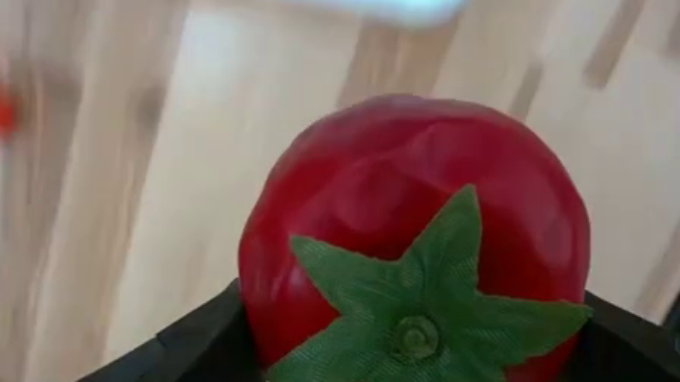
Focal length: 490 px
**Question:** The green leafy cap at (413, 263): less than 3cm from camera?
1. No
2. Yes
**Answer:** 1

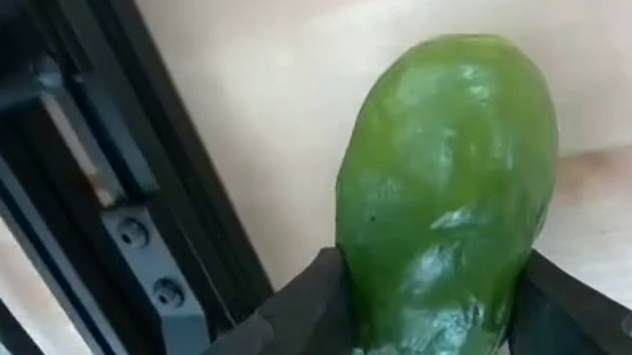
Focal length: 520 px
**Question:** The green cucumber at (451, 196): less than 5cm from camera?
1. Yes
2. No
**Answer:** 2

